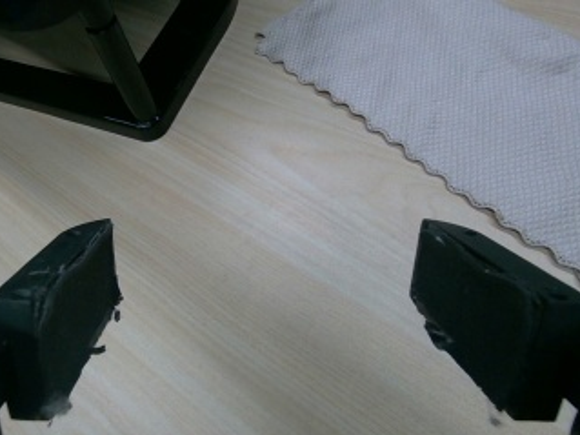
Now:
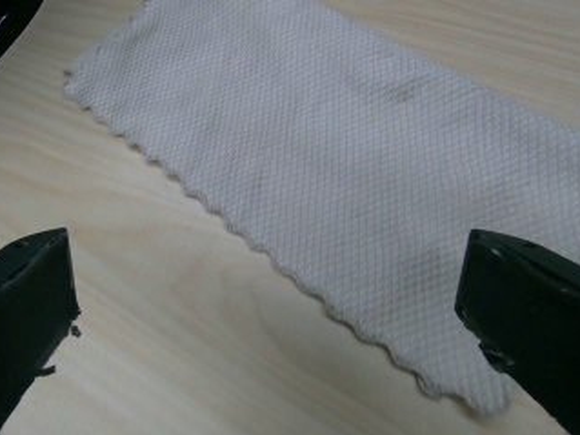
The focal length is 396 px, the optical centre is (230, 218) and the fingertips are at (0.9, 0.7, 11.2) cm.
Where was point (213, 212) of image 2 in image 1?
[394, 144]
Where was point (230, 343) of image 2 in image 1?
[412, 238]
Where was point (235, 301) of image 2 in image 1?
[415, 209]
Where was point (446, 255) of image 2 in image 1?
out of view
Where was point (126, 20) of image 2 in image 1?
[307, 1]
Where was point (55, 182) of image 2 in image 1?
[255, 115]
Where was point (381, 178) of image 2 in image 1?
[539, 129]
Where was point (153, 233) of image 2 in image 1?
[342, 157]
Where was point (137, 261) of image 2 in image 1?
[330, 175]
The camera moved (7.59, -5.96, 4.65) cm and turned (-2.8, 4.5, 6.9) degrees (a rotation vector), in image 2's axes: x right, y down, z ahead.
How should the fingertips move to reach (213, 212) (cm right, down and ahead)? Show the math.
Same point in image 1: (394, 144)
Lens distortion: small
With the camera's turn undone = (394, 144) rotated by (2.8, -4.5, -6.9) degrees = (349, 109)
Disparity in x = 349 - 213 = 136 px
Pixels from centre = 349 - 230 = 119 px
Depth = (focal length * move right - pixels from centre * move ahead) / disparity = (396 * 7.59 - 119 * 4.65) / 136 = (3005.64 - 553.35) / 136 = 2452.29 / 136 = 18.0 cm
Right of the camera = (x - centre x) * depth / focal length = (213 - 230) * 18.0 / 396 = -0.8 cm
Down from the camera = (y - centre y) * depth / focal length = (212 - 218) * 18.0 / 396 = -0.3 cm
Offset = (right, down, depth) - fingertips = (-0.8, -0.3, 18.0) - (0.9, 0.7, 11.2) = (-1.7, -1.0, 6.8) cm
If I closed now, would that point be between the fingertips? no
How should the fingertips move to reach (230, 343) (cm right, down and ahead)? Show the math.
Same point in image 1: (412, 238)
Lens distortion: small
With the camera's turn undone = (412, 238) rotated by (2.8, -4.5, -6.9) degrees = (376, 199)
Disparity in x = 376 - 230 = 146 px
Pixels from centre = 376 - 230 = 146 px
Depth = (focal length * move right - pixels from centre * move ahead) / disparity = (396 * 7.59 - 146 * 4.65) / 146 = (3005.64 - 678.9) / 146 = 2326.74 / 146 = 15.9 cm
Right of the camera = (x - centre x) * depth / focal length = (230 - 230) * 15.9 / 396 = 0.0 cm
Down from the camera = (y - centre y) * depth / focal length = (343 - 218) * 15.9 / 396 = 5.0 cm
Offset = (right, down, depth) - fingertips = (0.0, 5.0, 15.9) - (0.9, 0.7, 11.2) = (-0.9, 4.3, 4.7) cm
If I closed now, would that point be between the fingertips? no
